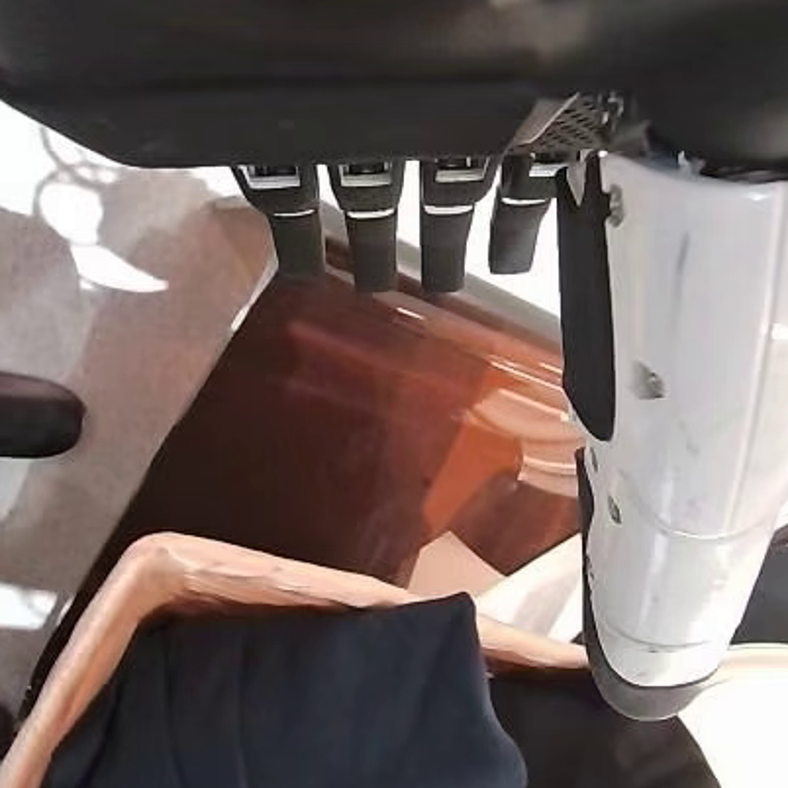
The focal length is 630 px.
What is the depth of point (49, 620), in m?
0.505
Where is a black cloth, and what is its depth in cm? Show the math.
Position in the image: (298, 710)
Edges: (95, 702), (489, 702)
Size in the image = 489 - 95 = 394 px
True size ≈ 12.6 cm
Depth = focal length * true size / size in the image = 630 * 12.6 / 394 = 20.1 cm
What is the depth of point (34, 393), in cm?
46.7
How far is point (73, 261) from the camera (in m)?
0.485
